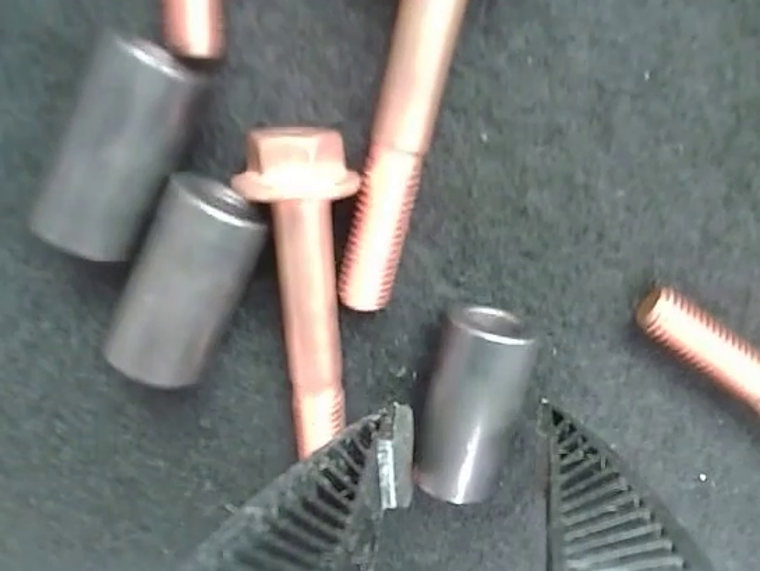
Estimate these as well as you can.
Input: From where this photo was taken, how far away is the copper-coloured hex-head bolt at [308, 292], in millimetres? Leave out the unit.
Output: 118
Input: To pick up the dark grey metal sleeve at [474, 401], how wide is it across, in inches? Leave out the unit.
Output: 0.7
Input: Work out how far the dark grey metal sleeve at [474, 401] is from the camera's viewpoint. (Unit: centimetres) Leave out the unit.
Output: 12.3
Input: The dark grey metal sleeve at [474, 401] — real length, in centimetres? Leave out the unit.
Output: 4.0
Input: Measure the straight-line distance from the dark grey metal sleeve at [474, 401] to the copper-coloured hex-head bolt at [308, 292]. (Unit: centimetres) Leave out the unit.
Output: 3.8
